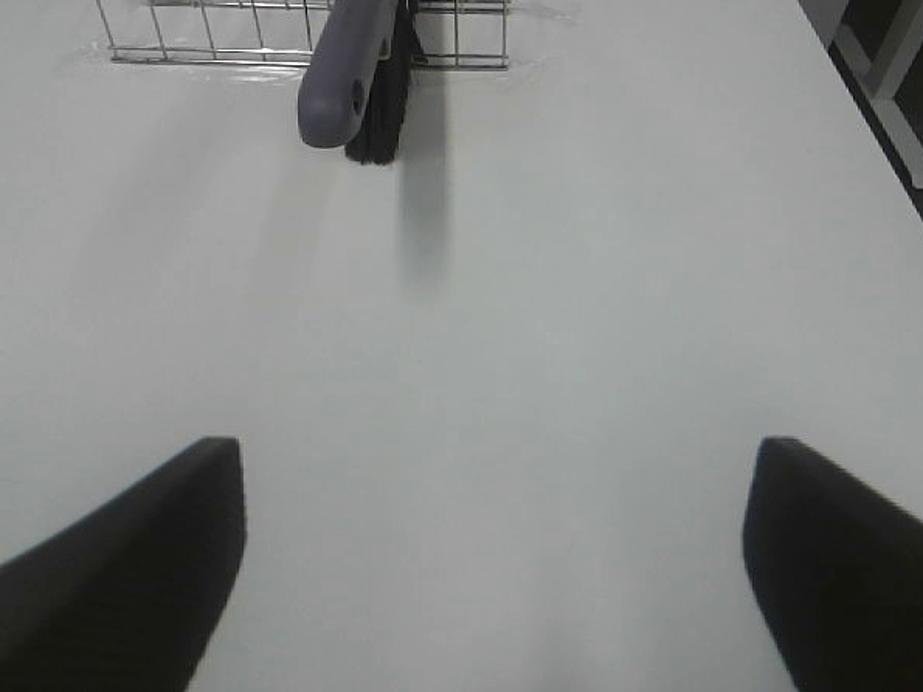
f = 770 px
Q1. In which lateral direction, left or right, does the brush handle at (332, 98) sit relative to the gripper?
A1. left

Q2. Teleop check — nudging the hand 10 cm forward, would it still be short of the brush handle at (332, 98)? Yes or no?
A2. yes

